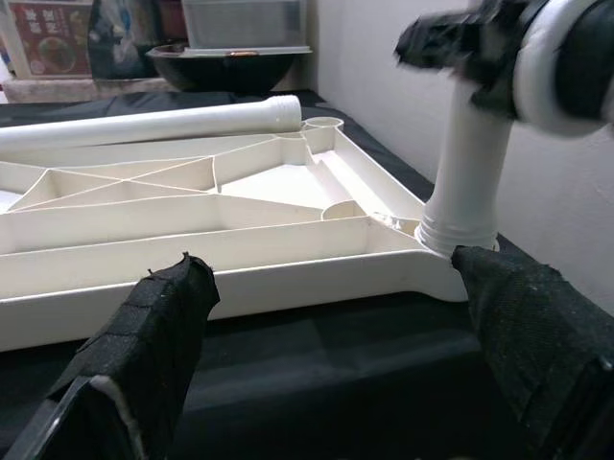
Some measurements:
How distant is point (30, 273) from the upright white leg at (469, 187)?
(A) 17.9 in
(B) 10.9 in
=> B
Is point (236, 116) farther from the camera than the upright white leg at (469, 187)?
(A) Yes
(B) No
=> A
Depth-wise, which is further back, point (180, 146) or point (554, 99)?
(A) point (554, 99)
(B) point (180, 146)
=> B
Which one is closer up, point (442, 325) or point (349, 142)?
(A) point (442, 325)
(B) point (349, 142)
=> A
